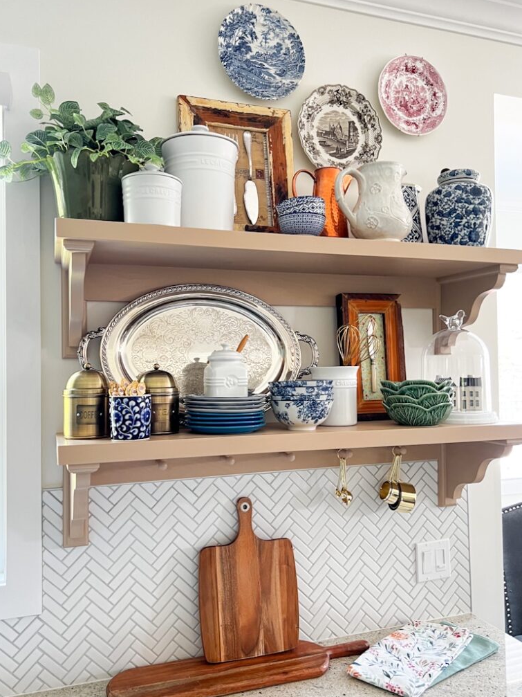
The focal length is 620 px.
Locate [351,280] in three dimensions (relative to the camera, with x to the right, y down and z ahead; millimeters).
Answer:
(219, -164, 1504)

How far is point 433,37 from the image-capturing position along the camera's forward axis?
162cm

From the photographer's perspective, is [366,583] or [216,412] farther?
[366,583]

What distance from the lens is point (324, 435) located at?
1.19 metres

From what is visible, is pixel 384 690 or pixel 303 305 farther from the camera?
pixel 303 305

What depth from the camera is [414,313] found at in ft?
5.17

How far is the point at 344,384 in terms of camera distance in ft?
4.33

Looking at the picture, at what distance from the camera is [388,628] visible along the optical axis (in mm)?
1513

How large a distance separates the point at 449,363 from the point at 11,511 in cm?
101

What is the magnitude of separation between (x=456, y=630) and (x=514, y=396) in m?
2.18

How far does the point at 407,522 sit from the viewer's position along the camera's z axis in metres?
1.56

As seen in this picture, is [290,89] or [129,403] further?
[290,89]

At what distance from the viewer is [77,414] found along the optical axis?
3.74 feet

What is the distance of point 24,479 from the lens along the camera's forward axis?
125 cm

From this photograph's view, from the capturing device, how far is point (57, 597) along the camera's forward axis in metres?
1.27

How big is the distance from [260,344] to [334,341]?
0.20 metres

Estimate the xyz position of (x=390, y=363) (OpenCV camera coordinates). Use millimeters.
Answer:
(313, 35, 1509)

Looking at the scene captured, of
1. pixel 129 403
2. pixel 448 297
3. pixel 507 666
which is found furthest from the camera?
pixel 448 297

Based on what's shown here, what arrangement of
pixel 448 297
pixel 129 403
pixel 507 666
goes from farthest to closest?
pixel 448 297, pixel 507 666, pixel 129 403

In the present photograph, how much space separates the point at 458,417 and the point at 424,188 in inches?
23.6

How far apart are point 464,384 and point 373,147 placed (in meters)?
0.61

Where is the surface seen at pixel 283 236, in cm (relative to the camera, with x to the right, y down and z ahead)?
(4, -21, 119)

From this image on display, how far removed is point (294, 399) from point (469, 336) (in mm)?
520
